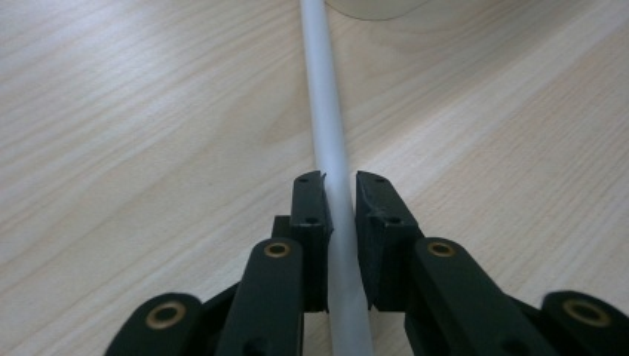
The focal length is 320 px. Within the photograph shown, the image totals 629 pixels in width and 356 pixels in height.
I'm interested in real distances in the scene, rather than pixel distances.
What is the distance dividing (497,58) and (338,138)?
94 millimetres

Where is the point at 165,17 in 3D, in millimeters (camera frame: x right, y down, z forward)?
(-77, -83, 165)

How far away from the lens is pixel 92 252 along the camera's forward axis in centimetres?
11.0

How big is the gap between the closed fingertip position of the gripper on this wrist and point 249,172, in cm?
3.7

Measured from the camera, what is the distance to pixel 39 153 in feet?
0.42

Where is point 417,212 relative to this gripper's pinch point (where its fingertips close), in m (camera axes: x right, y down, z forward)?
(0.028, 0.005, 0.003)

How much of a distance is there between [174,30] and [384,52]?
10.5cm

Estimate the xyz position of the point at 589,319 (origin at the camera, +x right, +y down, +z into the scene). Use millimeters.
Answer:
(47, 24, 55)

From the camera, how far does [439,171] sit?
0.12 m

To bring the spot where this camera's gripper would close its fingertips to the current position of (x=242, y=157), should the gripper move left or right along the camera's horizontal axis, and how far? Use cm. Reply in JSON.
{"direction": "left", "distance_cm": 3.8}

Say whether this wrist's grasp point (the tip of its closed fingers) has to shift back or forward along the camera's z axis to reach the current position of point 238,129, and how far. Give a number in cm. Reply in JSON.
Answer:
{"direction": "forward", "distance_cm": 1.9}

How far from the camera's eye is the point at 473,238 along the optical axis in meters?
0.11

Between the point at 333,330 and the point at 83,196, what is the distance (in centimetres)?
10.3

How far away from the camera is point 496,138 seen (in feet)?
0.43

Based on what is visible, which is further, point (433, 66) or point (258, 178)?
point (433, 66)

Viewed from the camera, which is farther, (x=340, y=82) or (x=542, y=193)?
(x=340, y=82)

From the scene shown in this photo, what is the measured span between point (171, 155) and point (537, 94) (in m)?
0.16

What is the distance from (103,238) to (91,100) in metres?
0.07

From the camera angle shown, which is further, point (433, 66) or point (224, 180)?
point (433, 66)

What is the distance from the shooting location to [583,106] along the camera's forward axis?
0.454 ft

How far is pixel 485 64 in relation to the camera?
149 mm

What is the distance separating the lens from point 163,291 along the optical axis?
10.4 centimetres

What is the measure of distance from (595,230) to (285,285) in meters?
0.12

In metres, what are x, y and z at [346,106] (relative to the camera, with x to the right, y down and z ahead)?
(0.014, -0.031, 0.138)

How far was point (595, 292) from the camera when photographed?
10.4cm
